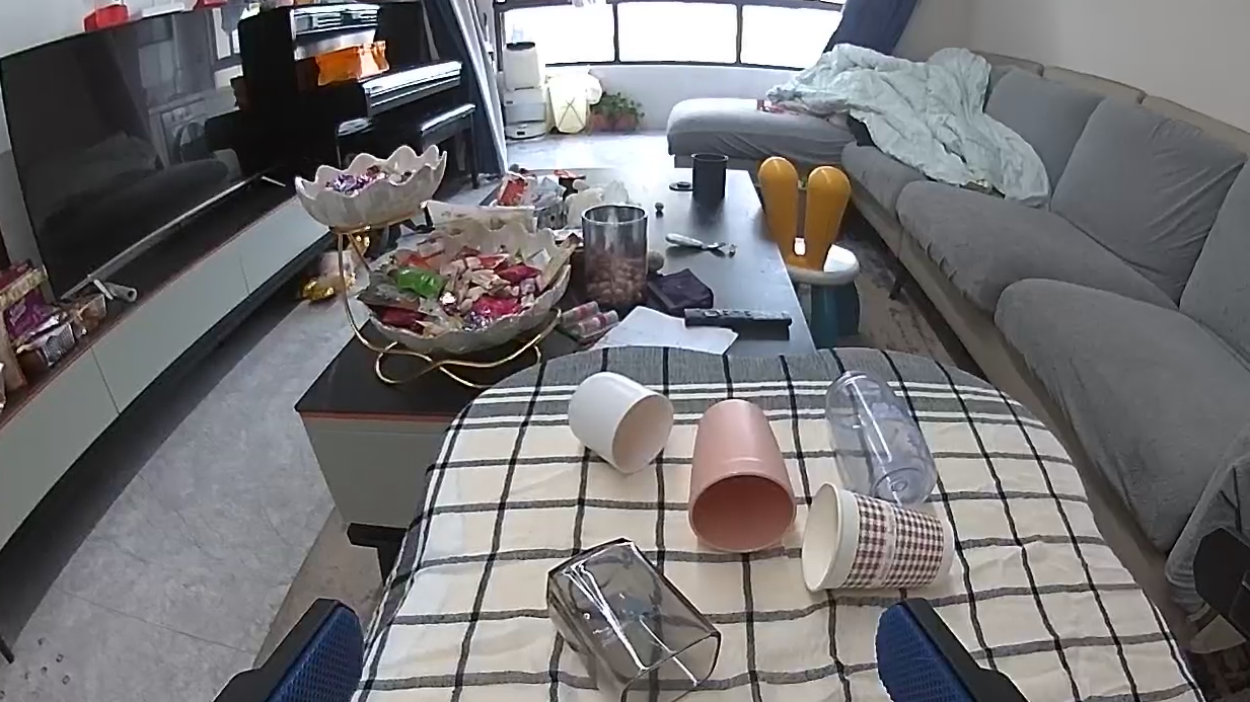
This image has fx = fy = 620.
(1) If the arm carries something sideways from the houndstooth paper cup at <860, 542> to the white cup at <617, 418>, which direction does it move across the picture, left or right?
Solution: left
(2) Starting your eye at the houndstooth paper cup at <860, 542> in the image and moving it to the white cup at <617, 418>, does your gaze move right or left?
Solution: left
